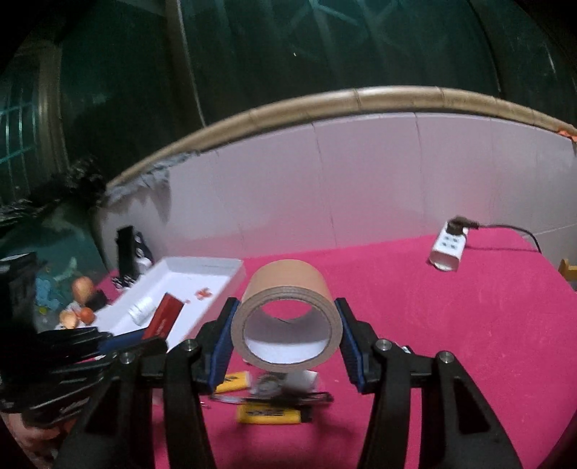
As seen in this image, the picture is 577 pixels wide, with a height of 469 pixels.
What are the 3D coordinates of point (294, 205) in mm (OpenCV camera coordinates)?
(15, -75, 430)

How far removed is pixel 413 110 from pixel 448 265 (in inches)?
12.03

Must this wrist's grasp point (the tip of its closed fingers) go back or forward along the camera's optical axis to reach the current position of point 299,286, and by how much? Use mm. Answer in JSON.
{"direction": "back", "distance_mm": 36}

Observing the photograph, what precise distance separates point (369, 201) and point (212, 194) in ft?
1.06

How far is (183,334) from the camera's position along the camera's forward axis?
318 mm

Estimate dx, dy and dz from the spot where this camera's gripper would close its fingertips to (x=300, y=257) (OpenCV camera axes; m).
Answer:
(0.028, -0.009, 0.323)

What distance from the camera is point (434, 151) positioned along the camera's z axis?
1.062 ft

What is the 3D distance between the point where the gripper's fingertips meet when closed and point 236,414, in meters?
0.17

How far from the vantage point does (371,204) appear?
39.9cm

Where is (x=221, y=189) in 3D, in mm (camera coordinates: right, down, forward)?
(-136, -113, 441)

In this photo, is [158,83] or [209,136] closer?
[209,136]

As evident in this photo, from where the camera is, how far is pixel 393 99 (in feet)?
1.08

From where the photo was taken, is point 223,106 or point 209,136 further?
point 223,106

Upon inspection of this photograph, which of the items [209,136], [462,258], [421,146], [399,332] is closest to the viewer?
[399,332]

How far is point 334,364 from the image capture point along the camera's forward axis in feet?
0.73

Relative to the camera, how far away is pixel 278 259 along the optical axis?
1.537 feet

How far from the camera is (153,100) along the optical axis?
50.2cm

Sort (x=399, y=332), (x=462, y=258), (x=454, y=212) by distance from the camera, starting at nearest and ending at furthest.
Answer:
(x=399, y=332), (x=462, y=258), (x=454, y=212)

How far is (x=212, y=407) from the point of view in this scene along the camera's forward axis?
0.647 ft

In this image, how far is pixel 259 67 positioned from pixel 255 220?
1.466 feet

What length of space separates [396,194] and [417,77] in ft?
1.35

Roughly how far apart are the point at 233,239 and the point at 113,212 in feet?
1.39

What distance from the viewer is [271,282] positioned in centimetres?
10.2

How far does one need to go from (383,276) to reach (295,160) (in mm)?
257

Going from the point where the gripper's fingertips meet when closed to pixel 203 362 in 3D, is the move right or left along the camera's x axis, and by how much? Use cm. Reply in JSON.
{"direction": "left", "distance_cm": 3.2}

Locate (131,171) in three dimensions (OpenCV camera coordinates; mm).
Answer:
(-428, -200, 482)
